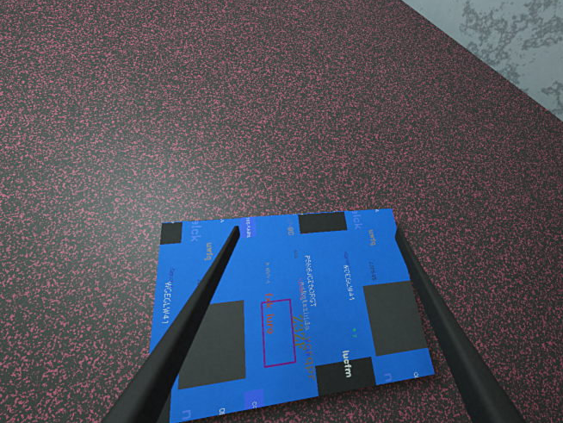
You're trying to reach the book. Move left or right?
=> It's left for the book.
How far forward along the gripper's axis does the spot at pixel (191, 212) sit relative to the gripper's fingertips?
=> 9.3 centimeters or so.
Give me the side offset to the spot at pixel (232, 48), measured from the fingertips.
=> Best guess: 12.6 centimeters left.
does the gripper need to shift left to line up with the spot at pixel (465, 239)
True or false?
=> false
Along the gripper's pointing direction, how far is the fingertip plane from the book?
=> Close to 1.0 centimeters.
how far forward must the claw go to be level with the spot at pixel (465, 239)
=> 11.0 centimeters ahead.
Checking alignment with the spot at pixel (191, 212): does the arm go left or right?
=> Left.
